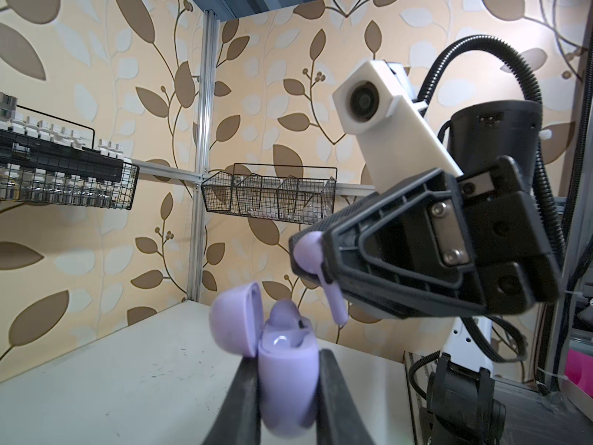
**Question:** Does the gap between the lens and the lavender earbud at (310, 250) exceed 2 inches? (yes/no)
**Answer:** Yes

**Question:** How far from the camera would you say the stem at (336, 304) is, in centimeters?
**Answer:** 8.8 centimeters

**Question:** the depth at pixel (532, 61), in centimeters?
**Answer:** 59.5 centimeters

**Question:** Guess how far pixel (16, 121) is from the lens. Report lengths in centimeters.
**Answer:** 33.5 centimeters

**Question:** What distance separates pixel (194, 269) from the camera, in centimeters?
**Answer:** 90.3 centimeters

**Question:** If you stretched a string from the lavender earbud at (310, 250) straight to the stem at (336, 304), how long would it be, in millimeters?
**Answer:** 20 millimeters

